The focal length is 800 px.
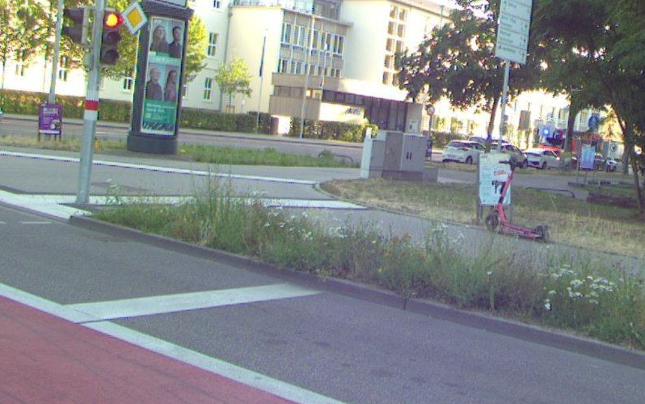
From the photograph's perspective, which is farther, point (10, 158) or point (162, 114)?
point (162, 114)

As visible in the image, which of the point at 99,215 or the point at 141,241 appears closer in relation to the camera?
the point at 141,241

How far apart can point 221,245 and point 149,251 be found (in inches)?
34.3

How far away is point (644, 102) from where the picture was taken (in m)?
19.3

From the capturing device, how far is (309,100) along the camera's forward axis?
65054 millimetres

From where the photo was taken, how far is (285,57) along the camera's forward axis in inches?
2936

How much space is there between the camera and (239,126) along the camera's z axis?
54.6m

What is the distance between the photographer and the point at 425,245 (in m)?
9.93

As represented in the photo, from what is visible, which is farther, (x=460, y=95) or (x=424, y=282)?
(x=460, y=95)

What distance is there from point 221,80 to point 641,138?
44.5 metres

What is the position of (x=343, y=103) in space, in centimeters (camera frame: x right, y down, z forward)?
(186, -796, 6635)

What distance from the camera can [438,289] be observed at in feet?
27.3

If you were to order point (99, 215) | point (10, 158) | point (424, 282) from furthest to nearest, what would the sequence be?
1. point (10, 158)
2. point (99, 215)
3. point (424, 282)

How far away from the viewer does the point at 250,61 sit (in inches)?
2952

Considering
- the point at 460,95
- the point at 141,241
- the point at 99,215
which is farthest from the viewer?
the point at 460,95

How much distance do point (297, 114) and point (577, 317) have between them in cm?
5912

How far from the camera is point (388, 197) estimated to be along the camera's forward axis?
16743 millimetres

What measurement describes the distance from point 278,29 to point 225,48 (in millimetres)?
6520

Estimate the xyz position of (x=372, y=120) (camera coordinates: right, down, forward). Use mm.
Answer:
(4766, -7444, 74785)

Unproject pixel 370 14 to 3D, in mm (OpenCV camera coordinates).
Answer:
(4830, -17809, 77981)

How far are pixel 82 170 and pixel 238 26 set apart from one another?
196 feet

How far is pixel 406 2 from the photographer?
77.6 metres

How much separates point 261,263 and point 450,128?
69810 mm
